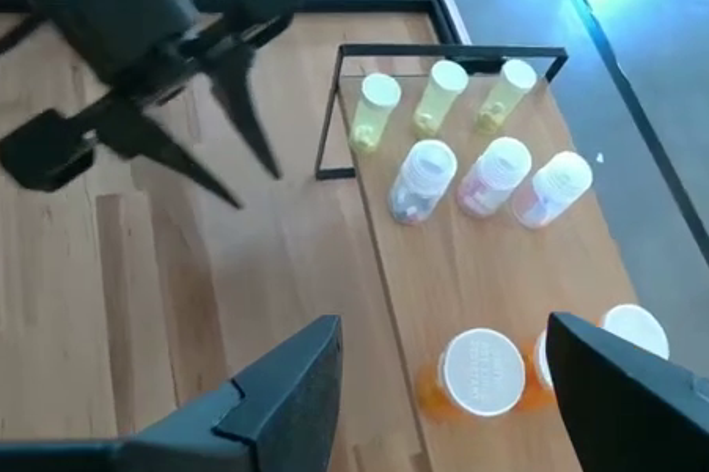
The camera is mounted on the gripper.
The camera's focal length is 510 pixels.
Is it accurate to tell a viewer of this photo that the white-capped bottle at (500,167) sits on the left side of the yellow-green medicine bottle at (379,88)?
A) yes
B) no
B
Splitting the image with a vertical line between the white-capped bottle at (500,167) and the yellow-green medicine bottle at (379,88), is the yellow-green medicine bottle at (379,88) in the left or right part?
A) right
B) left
B
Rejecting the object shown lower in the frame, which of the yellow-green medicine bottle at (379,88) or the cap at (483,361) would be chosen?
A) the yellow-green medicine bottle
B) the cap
A
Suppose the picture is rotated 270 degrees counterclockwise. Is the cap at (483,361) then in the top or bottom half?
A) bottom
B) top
A
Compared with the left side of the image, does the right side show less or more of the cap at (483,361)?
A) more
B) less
A
